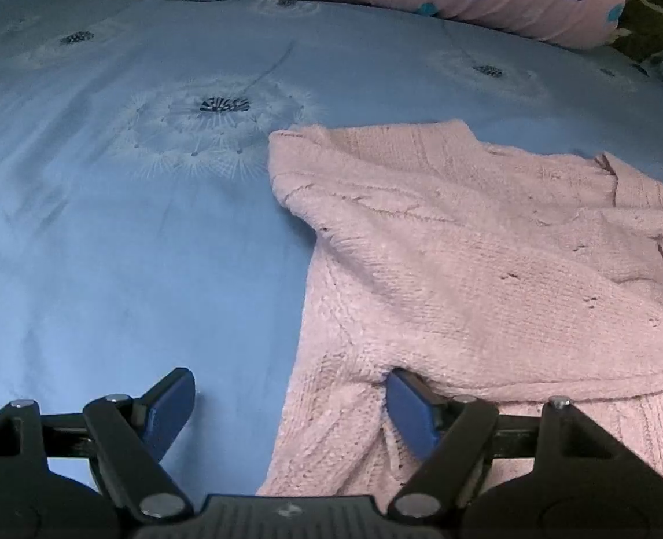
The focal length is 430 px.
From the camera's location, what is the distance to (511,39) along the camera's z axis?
64.2 cm

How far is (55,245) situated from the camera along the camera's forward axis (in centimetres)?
22.4

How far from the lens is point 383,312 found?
0.174 metres

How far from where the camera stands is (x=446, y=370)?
0.156m

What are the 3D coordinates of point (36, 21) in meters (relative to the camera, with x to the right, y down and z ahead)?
(-0.562, -0.494, 0.595)

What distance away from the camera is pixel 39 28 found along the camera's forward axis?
1.847 ft

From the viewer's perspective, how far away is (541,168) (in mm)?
315

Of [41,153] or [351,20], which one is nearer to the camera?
[41,153]

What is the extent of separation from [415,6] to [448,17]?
0.064m

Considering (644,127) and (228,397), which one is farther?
(644,127)

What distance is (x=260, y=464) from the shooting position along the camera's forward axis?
15.5 cm

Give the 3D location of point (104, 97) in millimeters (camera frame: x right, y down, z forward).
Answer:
(-217, -169, 356)

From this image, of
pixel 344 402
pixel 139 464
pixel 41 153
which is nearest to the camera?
pixel 139 464

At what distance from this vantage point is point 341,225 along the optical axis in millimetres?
193

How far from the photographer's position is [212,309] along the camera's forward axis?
0.672ft

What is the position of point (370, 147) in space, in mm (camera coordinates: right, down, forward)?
(28, -86, 298)

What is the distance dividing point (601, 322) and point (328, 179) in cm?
16.2

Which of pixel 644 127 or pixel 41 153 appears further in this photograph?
pixel 644 127

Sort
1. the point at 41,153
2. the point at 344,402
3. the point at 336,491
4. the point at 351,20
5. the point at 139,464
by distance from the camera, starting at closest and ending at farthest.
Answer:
1. the point at 139,464
2. the point at 336,491
3. the point at 344,402
4. the point at 41,153
5. the point at 351,20

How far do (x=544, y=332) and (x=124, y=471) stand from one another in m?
0.173

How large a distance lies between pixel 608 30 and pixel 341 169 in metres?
0.745

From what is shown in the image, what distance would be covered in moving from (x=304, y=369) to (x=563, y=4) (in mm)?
765

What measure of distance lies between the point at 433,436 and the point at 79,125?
0.367m
